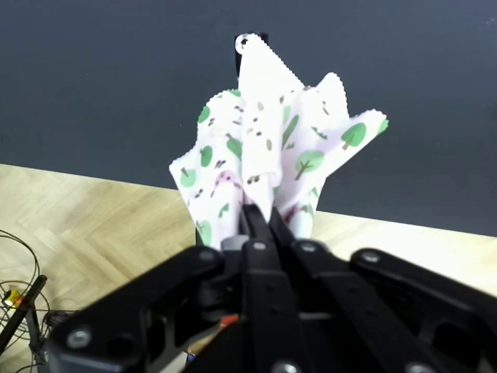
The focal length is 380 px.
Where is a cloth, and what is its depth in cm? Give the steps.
Location: (280, 135)
Endpoints: (197, 120), (322, 187)
Span in the image = √((322 - 197)² + (187 - 120)²) = 142 px
Actual span ≈ 6.9 cm
Depth = focal length × actual span / span in the image = 380 × 6.9 / 142 = 18.5 cm
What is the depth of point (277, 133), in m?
0.169
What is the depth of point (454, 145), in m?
0.597
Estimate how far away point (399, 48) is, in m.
0.530
